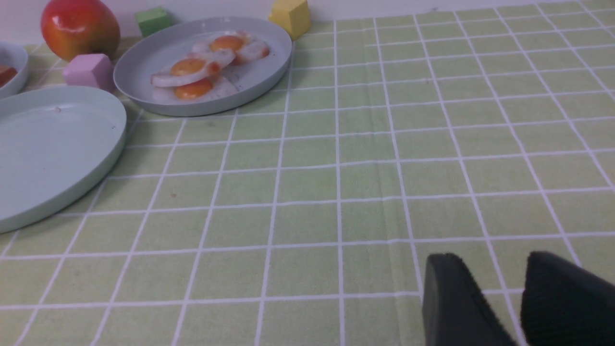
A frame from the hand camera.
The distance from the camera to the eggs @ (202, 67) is 44.6 cm.
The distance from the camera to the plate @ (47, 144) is 40.0 cm.
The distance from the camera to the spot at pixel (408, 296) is 25.9 cm.
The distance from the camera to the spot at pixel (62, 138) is 40.6 cm.
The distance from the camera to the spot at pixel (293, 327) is 25.1 cm.
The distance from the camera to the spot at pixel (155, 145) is 38.9 cm.
